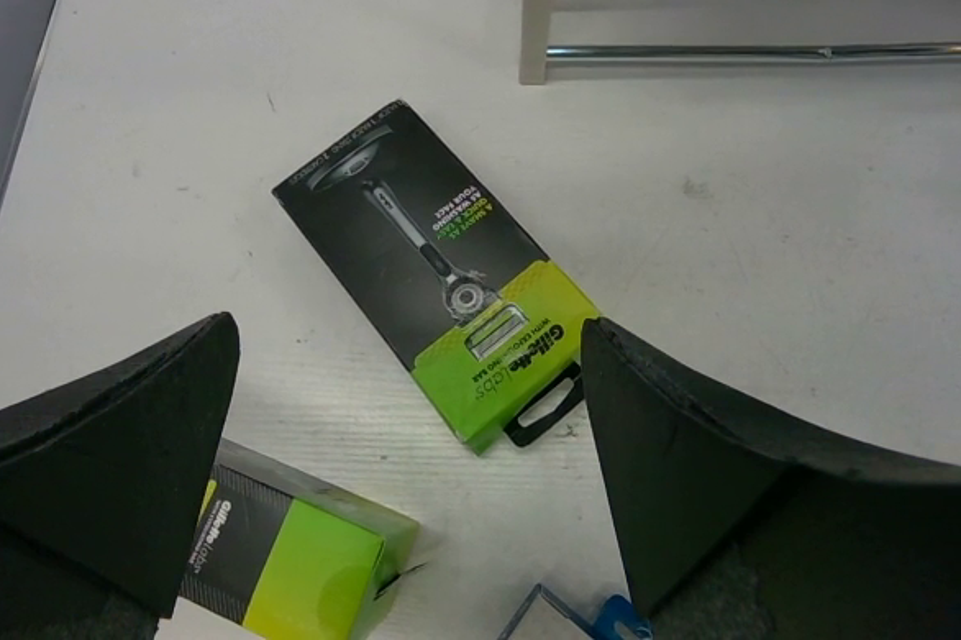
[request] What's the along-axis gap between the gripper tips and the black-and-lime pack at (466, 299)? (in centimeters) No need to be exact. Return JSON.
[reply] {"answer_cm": 12}
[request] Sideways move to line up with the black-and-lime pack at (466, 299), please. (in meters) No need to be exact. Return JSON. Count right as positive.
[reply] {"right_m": 0.02}
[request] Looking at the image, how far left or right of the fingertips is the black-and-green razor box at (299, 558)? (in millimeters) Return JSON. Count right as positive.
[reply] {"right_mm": -51}
